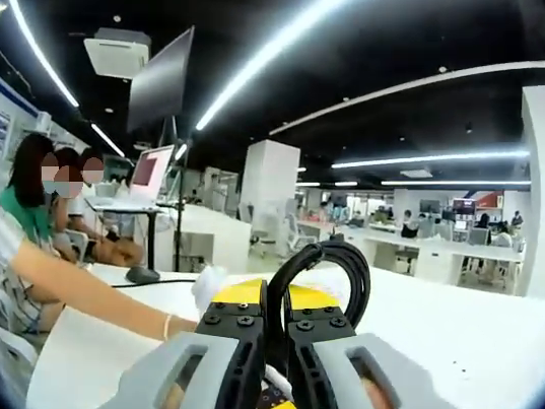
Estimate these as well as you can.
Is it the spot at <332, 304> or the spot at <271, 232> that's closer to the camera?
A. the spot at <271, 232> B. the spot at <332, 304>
B.
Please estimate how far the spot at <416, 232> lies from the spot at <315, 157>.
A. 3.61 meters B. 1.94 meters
A.
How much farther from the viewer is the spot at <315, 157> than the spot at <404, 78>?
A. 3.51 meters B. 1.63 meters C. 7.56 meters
A.
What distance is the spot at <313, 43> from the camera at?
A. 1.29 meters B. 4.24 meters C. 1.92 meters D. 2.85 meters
C.
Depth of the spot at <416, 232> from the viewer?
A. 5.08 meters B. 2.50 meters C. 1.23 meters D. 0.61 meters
B.
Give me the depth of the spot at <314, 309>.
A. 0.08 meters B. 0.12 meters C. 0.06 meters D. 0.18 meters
A.
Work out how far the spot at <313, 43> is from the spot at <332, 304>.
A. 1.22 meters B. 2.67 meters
B.
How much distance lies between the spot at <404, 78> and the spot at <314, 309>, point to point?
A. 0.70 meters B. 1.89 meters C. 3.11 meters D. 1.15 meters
C.
